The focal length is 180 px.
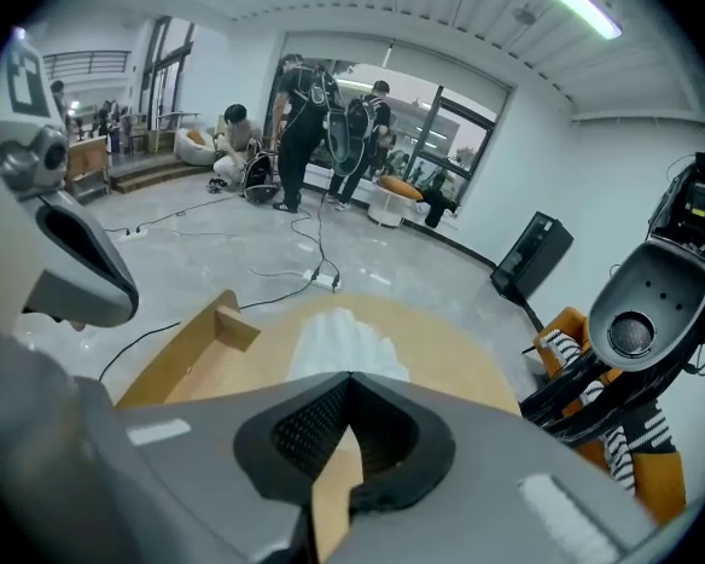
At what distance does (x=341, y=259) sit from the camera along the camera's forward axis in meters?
1.314

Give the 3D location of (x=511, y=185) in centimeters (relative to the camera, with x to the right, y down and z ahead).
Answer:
(211.7, -129.7, 180.9)

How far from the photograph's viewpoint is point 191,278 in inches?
30.33

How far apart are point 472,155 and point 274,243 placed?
2808mm

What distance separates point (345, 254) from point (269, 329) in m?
1.186

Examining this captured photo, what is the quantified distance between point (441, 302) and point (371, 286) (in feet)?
1.810

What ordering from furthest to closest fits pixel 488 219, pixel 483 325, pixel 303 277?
pixel 488 219, pixel 483 325, pixel 303 277

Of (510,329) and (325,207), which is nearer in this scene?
(510,329)

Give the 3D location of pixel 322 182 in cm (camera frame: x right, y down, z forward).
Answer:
(-44.5, -149.5, 254.0)

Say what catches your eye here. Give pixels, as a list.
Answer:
- packet [338, 341]

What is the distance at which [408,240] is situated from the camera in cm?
208.0

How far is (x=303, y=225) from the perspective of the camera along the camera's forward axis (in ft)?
5.216

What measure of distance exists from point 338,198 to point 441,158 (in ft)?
5.224

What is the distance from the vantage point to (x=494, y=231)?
219.7 centimetres

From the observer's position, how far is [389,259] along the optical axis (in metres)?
1.550

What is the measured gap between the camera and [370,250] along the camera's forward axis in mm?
1569

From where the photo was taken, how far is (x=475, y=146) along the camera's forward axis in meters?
1.913

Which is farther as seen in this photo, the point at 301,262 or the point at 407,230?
the point at 407,230
